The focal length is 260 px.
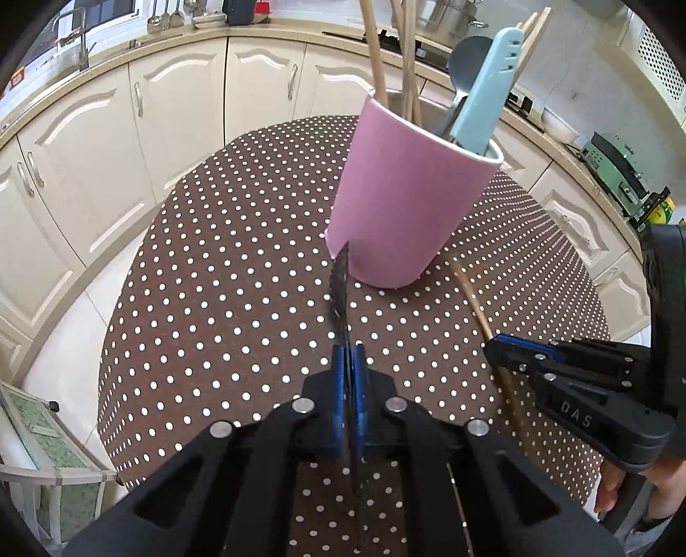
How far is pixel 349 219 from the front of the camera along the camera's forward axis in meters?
0.151

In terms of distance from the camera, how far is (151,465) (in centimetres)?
8.9

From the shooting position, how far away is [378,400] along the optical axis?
0.081m

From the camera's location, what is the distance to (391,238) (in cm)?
14.2

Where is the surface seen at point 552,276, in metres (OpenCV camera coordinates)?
(0.258, -0.014, 0.256)

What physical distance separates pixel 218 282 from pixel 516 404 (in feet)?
0.766

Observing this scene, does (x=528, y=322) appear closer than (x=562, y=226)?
Yes

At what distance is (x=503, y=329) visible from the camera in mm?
192

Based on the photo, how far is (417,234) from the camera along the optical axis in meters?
0.136

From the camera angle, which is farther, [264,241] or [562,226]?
[562,226]

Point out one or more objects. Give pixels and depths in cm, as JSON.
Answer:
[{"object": "pink cup", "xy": [403, 202], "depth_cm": 12.1}]

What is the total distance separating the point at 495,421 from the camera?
14.8 centimetres

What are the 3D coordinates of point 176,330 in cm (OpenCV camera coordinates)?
(-10.0, 2.6, 13.2)

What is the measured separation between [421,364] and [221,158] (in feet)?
0.839

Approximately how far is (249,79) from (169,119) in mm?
346

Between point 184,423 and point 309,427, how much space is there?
89 millimetres

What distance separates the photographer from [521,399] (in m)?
0.160

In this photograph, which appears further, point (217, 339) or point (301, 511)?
point (217, 339)
